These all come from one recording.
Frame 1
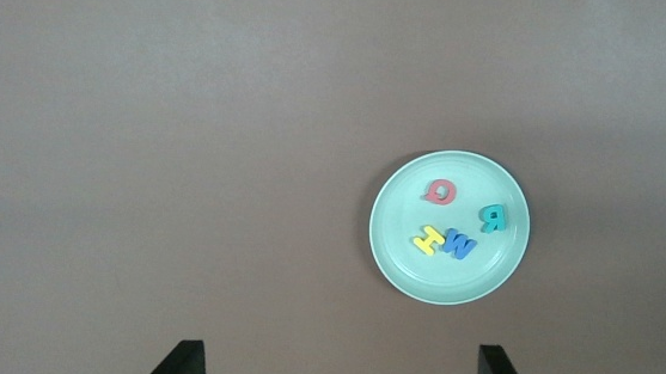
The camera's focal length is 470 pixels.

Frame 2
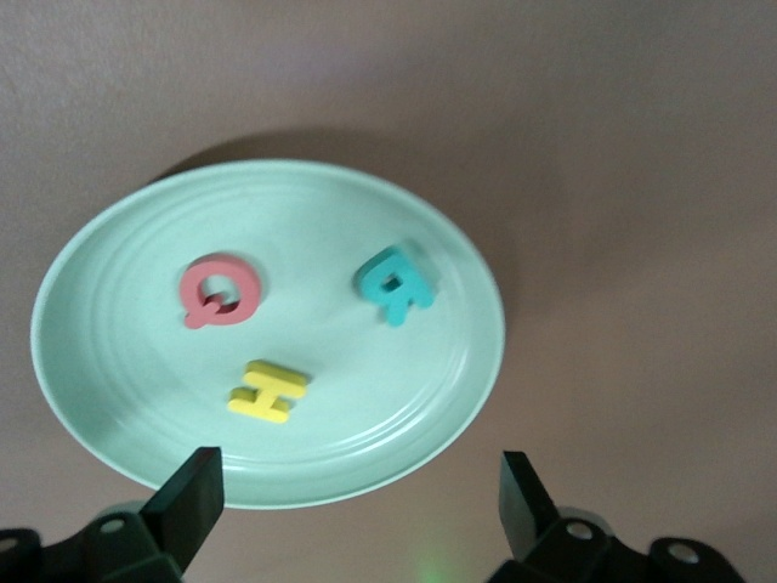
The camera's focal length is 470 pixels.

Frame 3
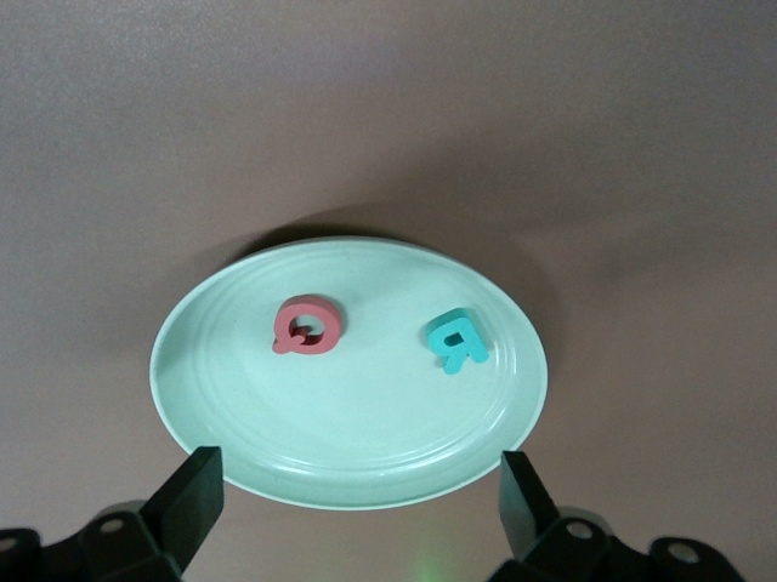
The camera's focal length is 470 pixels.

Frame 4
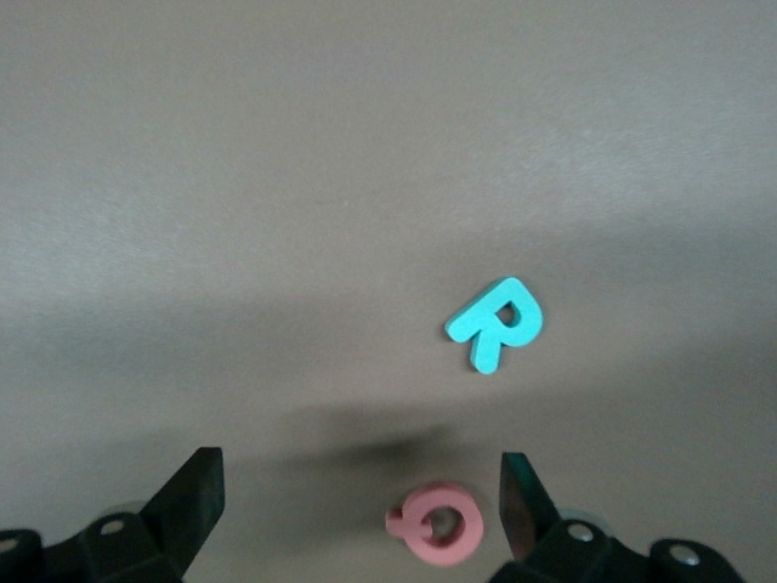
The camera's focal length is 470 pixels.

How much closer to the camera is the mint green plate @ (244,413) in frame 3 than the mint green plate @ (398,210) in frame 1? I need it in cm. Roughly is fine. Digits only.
32

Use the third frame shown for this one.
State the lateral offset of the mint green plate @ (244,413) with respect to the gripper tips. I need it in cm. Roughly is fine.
8 left

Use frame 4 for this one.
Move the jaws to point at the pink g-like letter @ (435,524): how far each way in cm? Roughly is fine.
3 right; 3 down

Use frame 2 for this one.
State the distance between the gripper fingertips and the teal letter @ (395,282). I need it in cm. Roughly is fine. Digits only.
9

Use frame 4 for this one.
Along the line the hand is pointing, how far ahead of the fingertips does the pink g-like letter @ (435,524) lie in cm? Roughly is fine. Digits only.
3

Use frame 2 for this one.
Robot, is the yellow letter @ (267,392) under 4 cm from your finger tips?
no

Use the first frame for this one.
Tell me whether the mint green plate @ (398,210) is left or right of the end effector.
right

